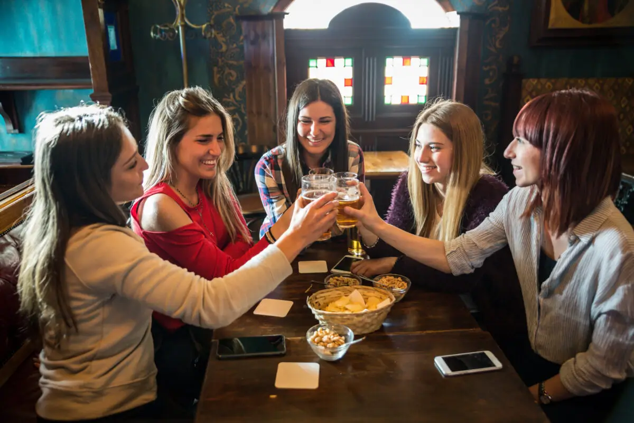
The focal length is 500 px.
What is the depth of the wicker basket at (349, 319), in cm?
136.2
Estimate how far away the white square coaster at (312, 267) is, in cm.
184.3
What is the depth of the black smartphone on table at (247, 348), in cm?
131.9
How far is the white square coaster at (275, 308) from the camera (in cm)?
153.7
